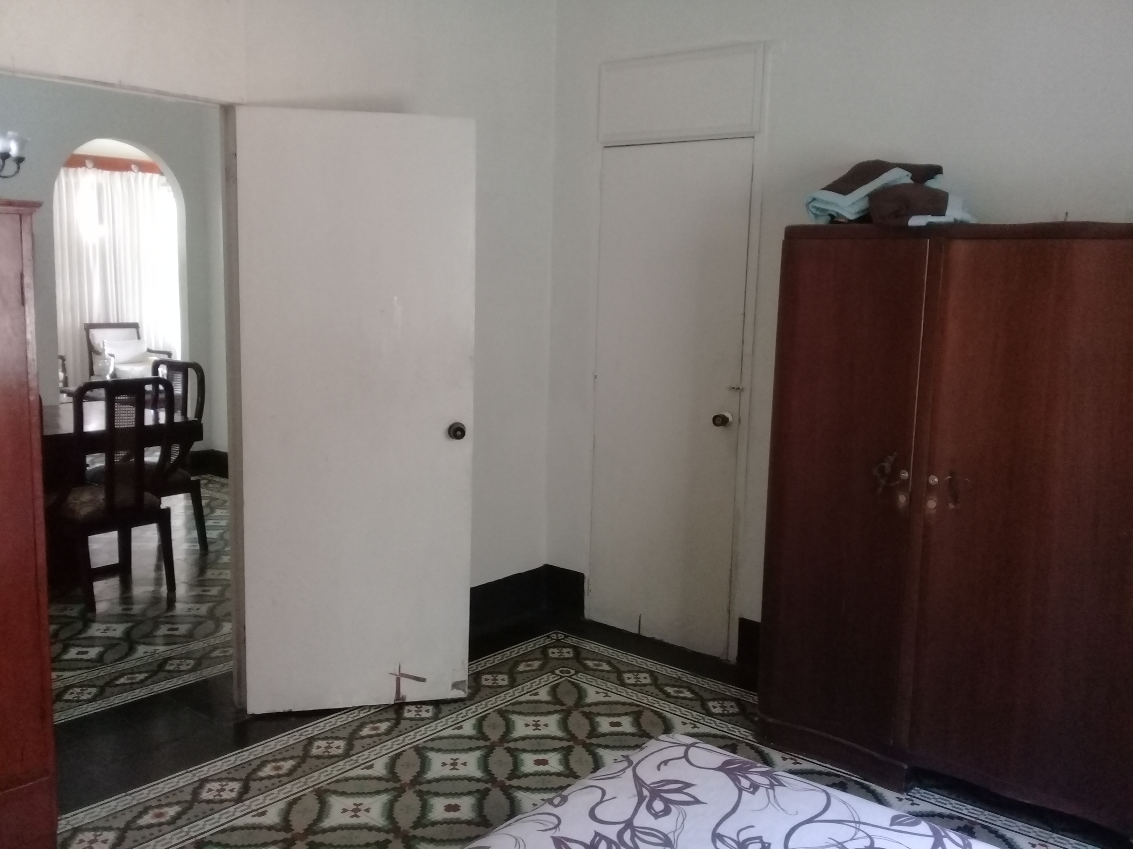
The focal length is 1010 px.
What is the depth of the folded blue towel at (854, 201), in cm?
327.8
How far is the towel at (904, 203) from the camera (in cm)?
314.0
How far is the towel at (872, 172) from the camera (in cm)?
323.4
